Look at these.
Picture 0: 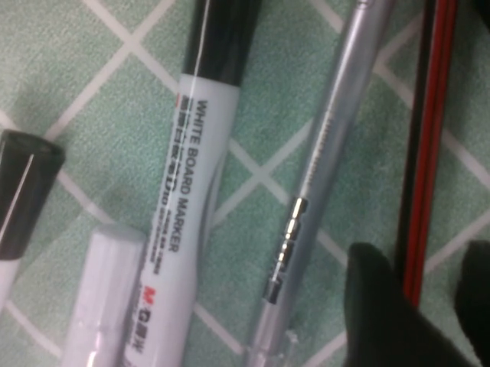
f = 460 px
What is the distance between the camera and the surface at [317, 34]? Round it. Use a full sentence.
The z-distance from the camera to the surface at [317, 34] is 11 cm.

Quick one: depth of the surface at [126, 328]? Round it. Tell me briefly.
The camera depth at the surface at [126, 328] is 12 cm.

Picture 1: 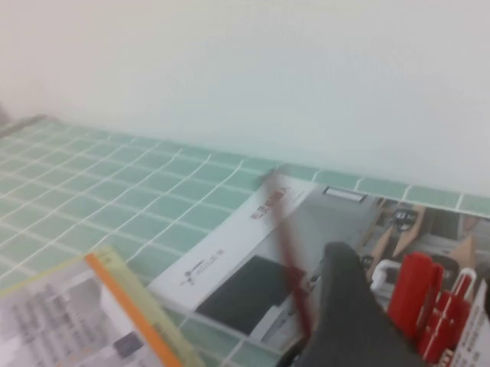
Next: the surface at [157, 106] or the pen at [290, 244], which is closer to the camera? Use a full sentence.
Comparing the surface at [157, 106] with the pen at [290, 244], the nearer to the camera is the pen at [290, 244].

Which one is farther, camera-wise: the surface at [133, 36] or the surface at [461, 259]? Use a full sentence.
Ranking the surface at [133, 36] and the surface at [461, 259] by depth, the farther comes out as the surface at [133, 36].

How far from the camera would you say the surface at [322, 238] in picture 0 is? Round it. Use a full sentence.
The z-distance from the camera to the surface at [322, 238] in picture 0 is 12 cm.

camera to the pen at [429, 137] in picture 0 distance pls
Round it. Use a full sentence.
The distance from the camera to the pen at [429, 137] in picture 0 is 11 cm.

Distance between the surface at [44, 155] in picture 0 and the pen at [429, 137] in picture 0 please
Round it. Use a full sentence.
Going straight from the surface at [44, 155] in picture 0 to the pen at [429, 137] in picture 0 covers 9 cm.

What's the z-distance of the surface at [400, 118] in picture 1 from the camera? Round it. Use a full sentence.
Seen from the camera, the surface at [400, 118] in picture 1 lies at a depth of 45 cm.

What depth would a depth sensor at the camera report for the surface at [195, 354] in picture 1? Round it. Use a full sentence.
Relative to the camera, the surface at [195, 354] in picture 1 sits at a depth of 31 cm.

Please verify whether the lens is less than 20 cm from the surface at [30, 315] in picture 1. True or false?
False

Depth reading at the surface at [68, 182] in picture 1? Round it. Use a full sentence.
The surface at [68, 182] in picture 1 appears at a camera distance of 57 cm.

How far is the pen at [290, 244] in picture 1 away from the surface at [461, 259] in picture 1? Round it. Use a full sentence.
The vector from the pen at [290, 244] in picture 1 to the surface at [461, 259] in picture 1 has a length of 14 cm.

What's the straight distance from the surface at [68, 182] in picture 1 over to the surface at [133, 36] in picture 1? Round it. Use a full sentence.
The Euclidean distance from the surface at [68, 182] in picture 1 to the surface at [133, 36] in picture 1 measures 20 cm.

